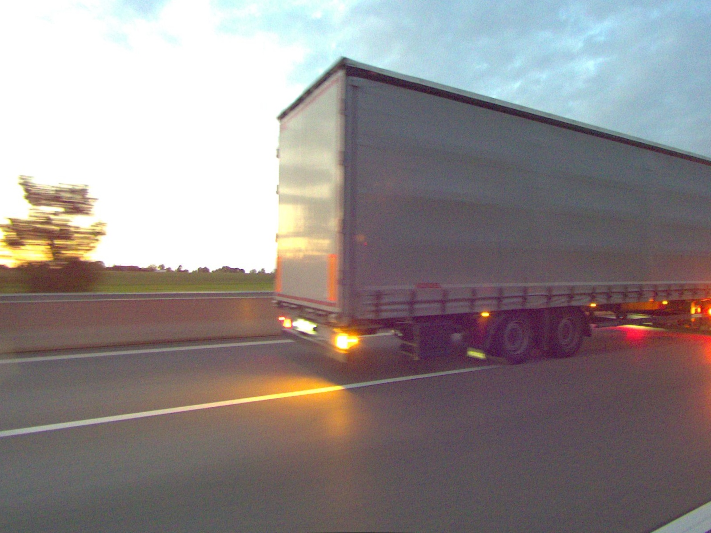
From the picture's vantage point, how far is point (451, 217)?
619 centimetres

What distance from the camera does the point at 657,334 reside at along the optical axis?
1049 centimetres

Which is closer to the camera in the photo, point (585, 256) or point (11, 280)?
point (585, 256)

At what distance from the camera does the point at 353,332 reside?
5.41 metres

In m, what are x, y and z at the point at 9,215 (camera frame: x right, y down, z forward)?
(-20.29, -2.87, 26.17)

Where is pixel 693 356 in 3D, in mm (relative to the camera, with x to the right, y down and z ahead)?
(6047, 1554, 7680)

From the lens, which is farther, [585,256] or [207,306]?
[585,256]

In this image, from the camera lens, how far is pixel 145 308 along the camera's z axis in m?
8.43

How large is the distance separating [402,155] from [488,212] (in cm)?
171

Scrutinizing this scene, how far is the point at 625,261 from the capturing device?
8238 mm

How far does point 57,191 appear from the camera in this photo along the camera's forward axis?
88.8 ft

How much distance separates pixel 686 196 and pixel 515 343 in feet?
19.5

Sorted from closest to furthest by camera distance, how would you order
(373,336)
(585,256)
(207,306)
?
(207,306) < (373,336) < (585,256)

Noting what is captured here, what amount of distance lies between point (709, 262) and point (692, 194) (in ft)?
5.59

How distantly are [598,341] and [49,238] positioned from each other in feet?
92.2

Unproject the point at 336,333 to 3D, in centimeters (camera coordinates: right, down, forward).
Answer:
(-23, 79, 535)

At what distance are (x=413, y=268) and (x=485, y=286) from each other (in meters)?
1.33

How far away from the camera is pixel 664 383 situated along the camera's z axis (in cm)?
585

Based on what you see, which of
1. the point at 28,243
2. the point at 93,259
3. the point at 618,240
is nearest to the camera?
the point at 618,240

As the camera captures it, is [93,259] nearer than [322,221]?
No

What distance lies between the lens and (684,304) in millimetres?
10097

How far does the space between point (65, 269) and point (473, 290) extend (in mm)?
27192

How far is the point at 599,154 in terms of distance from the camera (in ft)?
25.6
